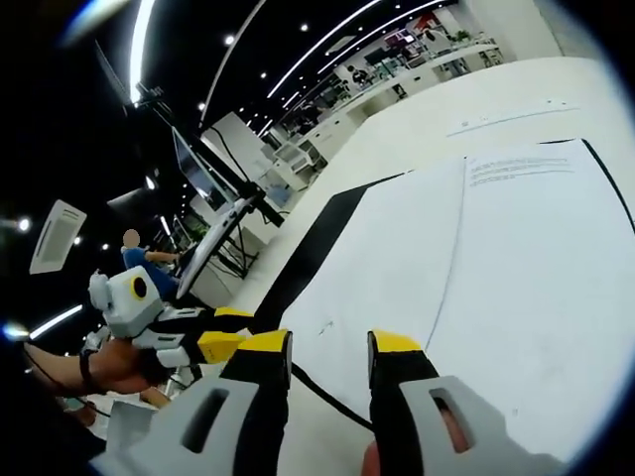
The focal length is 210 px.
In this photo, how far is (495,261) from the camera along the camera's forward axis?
116mm

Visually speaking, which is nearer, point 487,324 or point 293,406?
point 487,324

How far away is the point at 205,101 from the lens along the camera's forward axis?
9.033 ft

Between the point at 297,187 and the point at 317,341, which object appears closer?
the point at 317,341

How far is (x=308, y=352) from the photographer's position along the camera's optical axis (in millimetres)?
191

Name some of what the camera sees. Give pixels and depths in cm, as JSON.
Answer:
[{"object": "page", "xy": [397, 269], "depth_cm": 18.8}]

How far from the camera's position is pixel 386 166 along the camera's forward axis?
0.38 m

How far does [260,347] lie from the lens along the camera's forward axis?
0.08m

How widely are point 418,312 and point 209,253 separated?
42.3cm

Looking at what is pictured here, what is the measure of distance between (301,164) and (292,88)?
2.96m

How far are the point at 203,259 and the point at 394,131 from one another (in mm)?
576

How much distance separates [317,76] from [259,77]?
1.59 meters

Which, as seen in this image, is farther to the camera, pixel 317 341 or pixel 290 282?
pixel 290 282

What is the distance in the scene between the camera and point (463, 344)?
9.9cm

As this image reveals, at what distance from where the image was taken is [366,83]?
13.140 ft

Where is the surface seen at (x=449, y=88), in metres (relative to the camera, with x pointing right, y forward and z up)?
(0.423, 0.474, 0.524)

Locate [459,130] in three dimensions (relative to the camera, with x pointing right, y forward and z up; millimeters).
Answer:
(239, 277, 199)

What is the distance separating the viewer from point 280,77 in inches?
154.83
